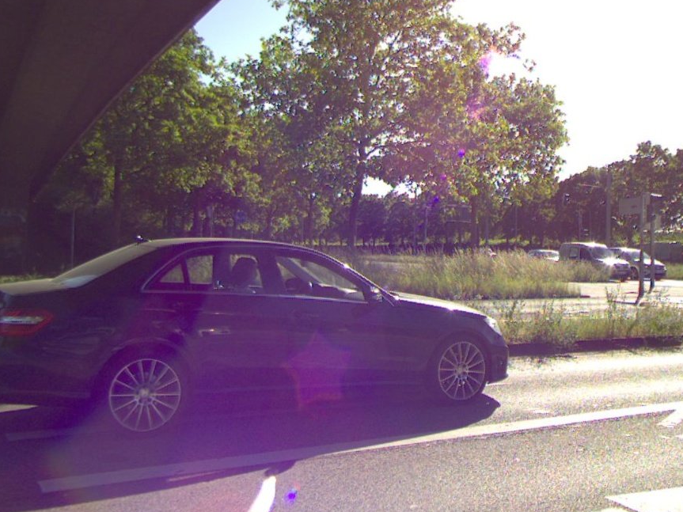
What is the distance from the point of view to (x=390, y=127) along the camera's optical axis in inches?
977

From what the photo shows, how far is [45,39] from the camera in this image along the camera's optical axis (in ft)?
55.3

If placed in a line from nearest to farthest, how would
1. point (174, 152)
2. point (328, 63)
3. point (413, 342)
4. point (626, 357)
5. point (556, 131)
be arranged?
1. point (413, 342)
2. point (626, 357)
3. point (328, 63)
4. point (174, 152)
5. point (556, 131)

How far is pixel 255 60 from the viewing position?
23.7 metres

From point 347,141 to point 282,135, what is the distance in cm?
186

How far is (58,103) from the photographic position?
885 inches

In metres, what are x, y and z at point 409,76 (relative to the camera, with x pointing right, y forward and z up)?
(2.03, 22.63, 5.06)

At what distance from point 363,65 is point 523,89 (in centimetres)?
1754

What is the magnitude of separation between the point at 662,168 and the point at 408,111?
58085 millimetres

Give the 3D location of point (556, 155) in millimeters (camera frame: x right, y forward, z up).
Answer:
(10302, 36296, 4604)

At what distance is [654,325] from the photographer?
38.4ft

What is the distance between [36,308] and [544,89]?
113ft

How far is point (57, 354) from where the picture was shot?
5.85 metres

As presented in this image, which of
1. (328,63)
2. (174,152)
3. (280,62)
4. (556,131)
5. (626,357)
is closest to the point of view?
(626,357)

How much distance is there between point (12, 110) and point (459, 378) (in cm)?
1939

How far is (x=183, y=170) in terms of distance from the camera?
36319 millimetres

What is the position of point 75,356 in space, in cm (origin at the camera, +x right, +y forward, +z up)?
(-192, 587, -70)

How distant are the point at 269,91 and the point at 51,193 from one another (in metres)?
23.8

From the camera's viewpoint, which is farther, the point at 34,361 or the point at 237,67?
the point at 237,67

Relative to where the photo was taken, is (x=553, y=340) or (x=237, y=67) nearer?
(x=553, y=340)

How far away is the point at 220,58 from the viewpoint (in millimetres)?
24696

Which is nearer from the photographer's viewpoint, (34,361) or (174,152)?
(34,361)

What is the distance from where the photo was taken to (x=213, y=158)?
3363cm
